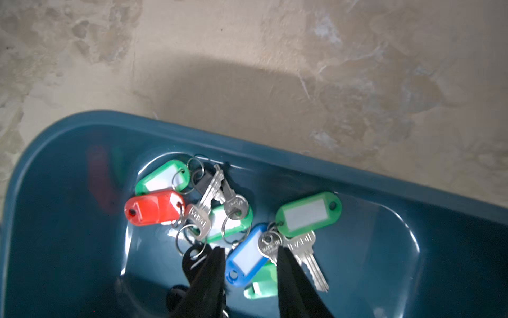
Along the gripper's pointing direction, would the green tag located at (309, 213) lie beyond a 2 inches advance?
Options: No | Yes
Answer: No
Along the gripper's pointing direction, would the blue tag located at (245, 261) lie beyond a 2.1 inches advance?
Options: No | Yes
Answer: No
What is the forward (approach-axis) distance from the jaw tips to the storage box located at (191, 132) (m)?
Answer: 0.005 meters
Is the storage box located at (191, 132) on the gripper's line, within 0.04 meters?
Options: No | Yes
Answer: No
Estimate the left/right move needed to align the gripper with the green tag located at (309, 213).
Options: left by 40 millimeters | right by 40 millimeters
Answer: right by 40 millimeters
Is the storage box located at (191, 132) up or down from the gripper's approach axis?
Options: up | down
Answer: up
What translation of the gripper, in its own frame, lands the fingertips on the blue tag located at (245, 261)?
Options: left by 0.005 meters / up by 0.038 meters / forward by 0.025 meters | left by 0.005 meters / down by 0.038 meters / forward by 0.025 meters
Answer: left by 0.005 meters / down by 0.038 meters / forward by 0.025 meters
